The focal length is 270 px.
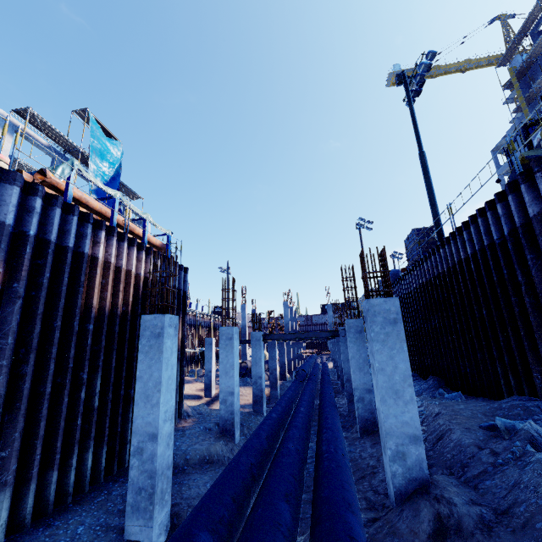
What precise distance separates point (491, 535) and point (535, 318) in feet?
18.6

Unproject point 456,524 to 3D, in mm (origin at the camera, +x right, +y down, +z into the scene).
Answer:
(2607, 3557, 3801)

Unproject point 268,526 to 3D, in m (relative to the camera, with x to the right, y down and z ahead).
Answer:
(-0.02, 2.96, 3.14)

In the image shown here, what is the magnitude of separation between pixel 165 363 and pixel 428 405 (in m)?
8.42

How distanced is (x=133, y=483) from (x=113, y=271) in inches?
234

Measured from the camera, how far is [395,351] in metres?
5.12

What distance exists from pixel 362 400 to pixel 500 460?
4.83 metres

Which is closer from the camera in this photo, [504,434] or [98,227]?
[504,434]

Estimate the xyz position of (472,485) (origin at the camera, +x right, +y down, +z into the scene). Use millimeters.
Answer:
(3499, 3720, 4695)

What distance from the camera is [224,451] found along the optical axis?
900 cm

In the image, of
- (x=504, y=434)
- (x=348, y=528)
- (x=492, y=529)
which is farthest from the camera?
(x=504, y=434)

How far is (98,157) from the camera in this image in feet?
75.8

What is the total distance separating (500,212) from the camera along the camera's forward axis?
25.7ft

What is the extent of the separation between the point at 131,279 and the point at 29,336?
144 inches

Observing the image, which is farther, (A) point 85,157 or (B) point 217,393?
(A) point 85,157

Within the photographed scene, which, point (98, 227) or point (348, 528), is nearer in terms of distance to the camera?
point (348, 528)

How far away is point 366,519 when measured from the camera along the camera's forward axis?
4.87 meters

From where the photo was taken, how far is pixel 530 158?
29.9ft

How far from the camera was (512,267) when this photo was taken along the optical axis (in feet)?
25.3

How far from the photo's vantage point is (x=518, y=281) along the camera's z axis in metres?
7.56

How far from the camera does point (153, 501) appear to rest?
206 inches

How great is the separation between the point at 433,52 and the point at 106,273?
762 inches

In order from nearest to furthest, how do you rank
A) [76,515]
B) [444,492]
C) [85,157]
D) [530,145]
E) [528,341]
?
[444,492] < [76,515] < [528,341] < [530,145] < [85,157]
